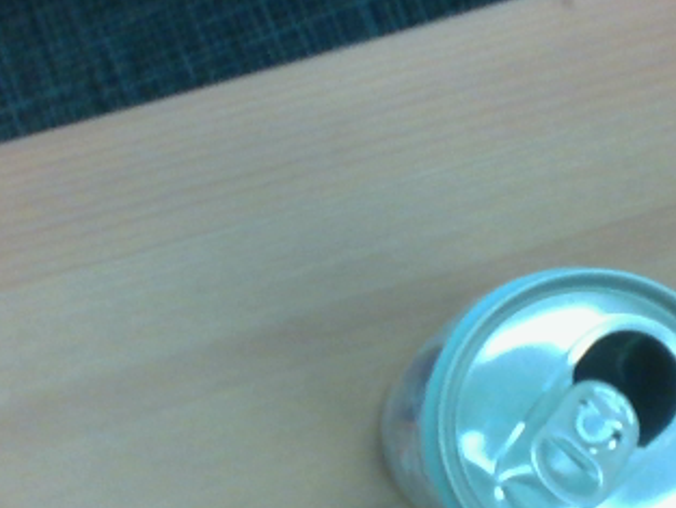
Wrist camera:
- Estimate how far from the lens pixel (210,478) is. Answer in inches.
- 14.3 inches
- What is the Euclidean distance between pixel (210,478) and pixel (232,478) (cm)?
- 0.6 centimetres
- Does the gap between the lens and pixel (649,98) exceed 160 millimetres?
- yes
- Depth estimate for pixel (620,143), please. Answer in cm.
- 38.5 centimetres
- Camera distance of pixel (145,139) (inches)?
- 14.9 inches
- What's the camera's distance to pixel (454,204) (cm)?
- 37.9 centimetres
